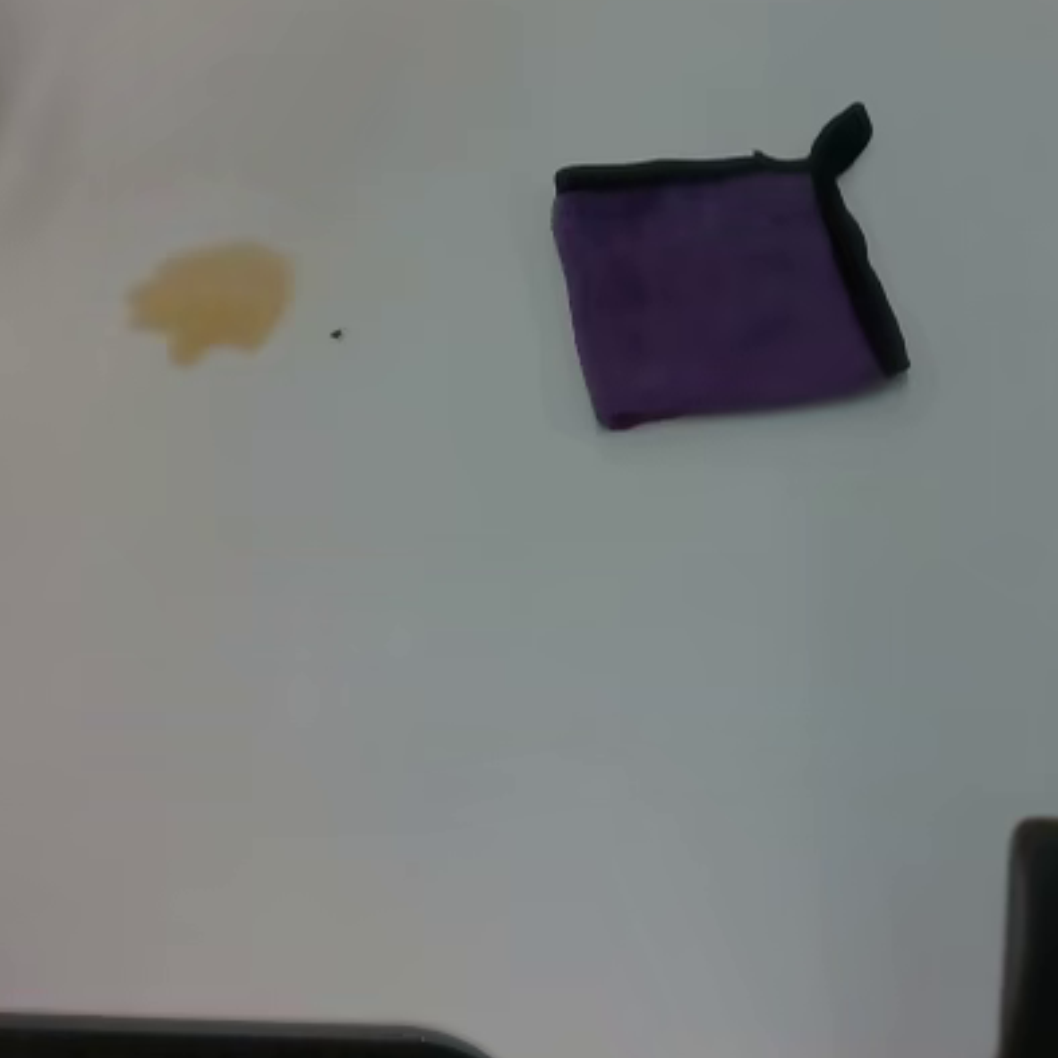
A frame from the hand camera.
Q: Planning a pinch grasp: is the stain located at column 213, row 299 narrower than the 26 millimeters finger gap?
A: no
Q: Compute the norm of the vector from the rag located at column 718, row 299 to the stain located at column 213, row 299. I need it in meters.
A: approx. 0.183 meters
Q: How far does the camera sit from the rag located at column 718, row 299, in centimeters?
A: approx. 59.0 centimeters
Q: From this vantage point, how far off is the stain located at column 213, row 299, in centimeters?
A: approx. 59.4 centimeters
